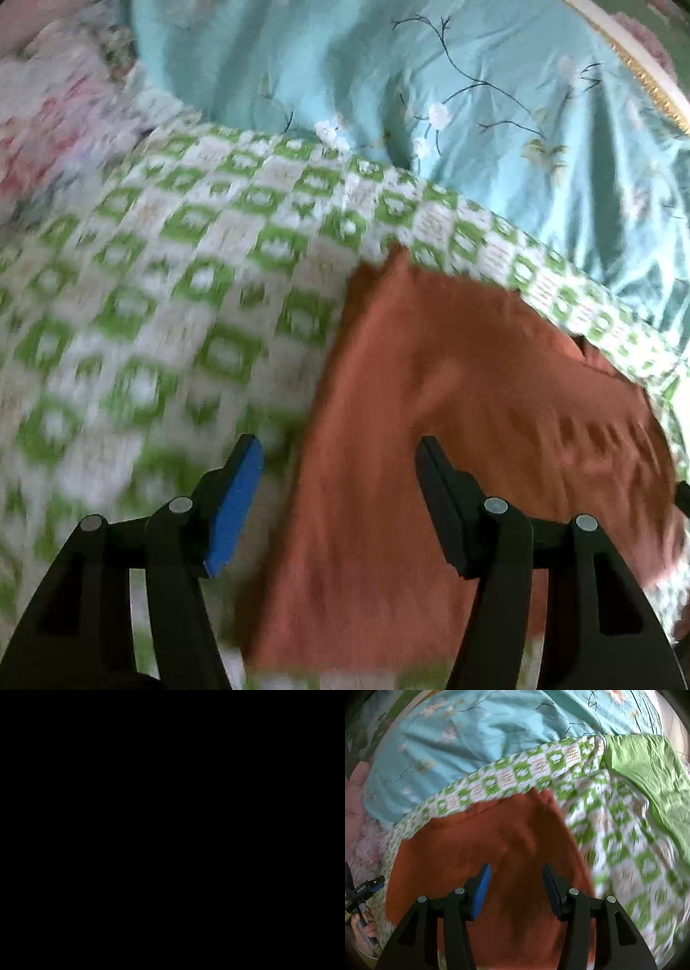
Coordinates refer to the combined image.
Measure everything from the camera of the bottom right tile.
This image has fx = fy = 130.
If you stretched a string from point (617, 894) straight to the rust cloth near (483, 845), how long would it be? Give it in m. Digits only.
0.22
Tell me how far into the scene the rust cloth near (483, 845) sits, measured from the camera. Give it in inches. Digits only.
9
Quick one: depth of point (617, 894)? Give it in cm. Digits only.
11
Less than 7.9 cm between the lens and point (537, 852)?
no
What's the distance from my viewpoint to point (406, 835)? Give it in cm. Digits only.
39
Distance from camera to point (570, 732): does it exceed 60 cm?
no
